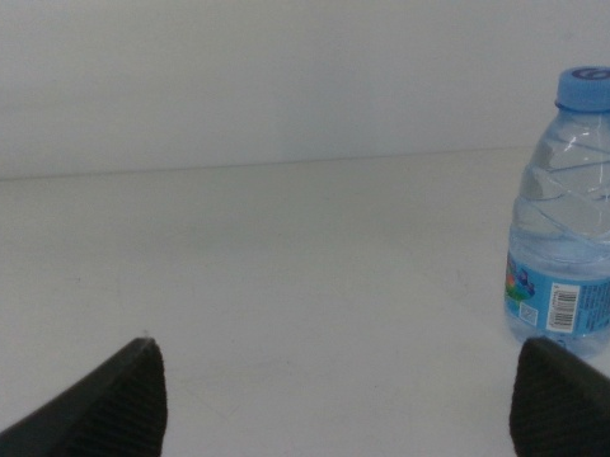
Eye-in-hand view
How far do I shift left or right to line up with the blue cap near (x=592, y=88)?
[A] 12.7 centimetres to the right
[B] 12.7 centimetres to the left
[A] 12.7 centimetres to the right
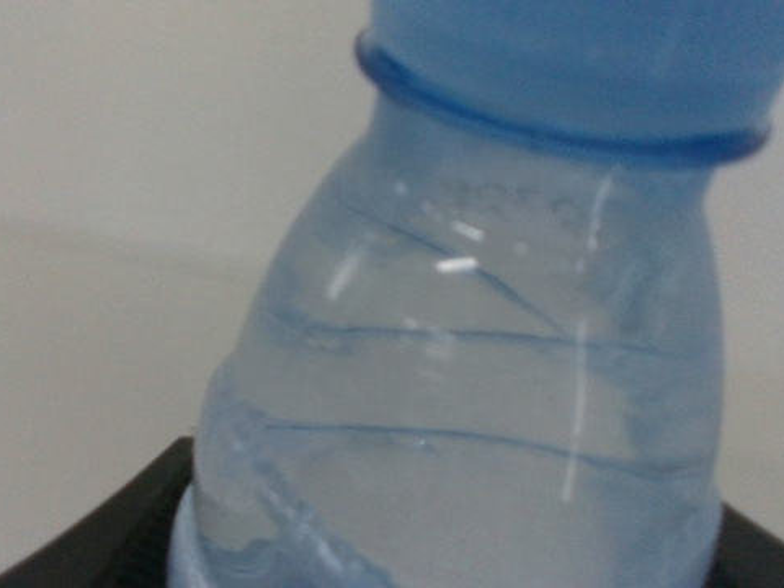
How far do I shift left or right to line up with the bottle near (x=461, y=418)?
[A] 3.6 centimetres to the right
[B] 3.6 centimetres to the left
[A] 3.6 centimetres to the right
